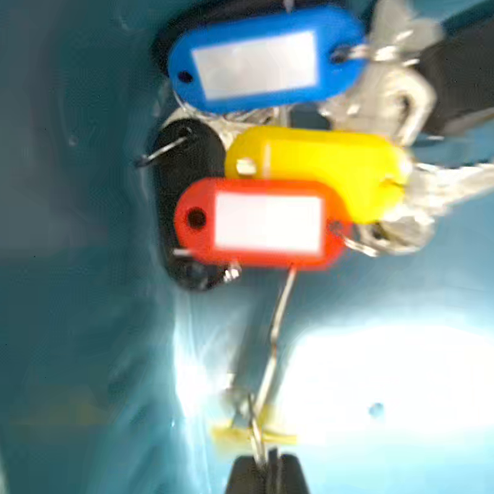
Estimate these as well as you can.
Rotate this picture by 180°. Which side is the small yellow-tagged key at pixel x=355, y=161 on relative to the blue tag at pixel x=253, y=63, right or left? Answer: left
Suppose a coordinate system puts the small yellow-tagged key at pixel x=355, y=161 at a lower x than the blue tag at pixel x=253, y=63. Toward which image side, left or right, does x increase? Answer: left
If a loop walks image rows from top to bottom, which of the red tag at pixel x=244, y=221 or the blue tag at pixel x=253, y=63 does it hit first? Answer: the blue tag
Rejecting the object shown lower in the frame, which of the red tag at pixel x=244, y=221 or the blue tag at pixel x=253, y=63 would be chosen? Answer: the blue tag
